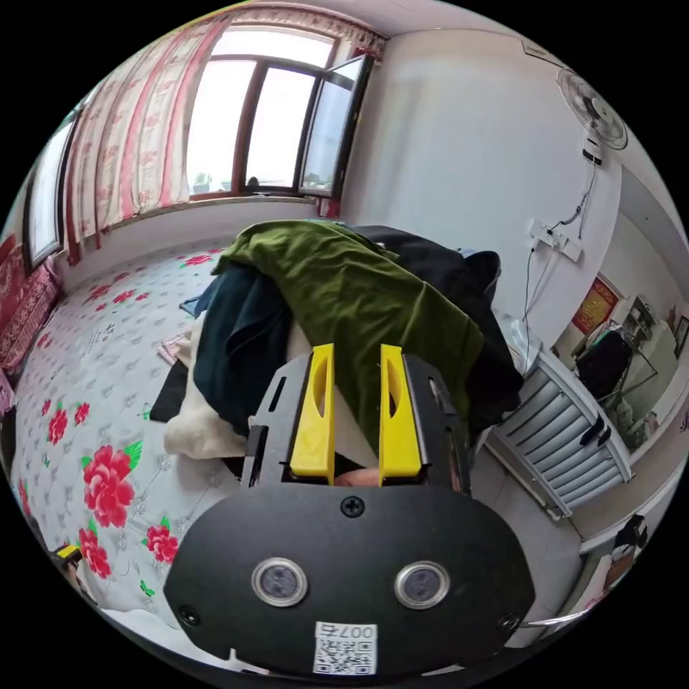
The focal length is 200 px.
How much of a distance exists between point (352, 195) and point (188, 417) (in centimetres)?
201.0

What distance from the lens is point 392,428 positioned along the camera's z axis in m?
0.072

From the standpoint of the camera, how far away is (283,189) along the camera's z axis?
5.050 feet

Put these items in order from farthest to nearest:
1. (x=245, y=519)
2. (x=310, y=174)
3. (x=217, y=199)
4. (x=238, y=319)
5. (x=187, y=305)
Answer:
(x=310, y=174), (x=217, y=199), (x=187, y=305), (x=238, y=319), (x=245, y=519)

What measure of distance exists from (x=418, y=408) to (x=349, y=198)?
2.078m

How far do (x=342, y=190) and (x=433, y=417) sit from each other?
2.101 meters

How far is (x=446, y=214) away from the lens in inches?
42.17

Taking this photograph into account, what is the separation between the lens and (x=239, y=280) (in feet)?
0.976

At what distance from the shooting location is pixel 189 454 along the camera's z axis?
28.1cm

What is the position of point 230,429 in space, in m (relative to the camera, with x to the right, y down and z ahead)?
(-0.205, 0.137, 0.310)

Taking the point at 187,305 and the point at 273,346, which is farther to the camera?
the point at 187,305

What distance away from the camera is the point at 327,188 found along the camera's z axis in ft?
4.729

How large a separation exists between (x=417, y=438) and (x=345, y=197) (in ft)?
6.991

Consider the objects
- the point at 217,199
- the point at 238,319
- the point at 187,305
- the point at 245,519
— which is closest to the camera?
the point at 245,519

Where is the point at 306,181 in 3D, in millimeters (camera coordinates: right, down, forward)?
(-391, -1676, 1537)

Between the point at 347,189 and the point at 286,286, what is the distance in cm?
192.3

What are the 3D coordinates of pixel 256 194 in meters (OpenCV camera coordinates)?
(-0.828, -1.457, 1.424)

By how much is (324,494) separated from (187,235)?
1935 mm

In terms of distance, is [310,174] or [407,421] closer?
[407,421]

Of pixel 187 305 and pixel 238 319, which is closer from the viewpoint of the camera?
pixel 238 319

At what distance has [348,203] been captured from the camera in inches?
62.69

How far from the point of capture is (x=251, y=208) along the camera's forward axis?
1336 millimetres

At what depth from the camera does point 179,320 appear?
1.978 ft
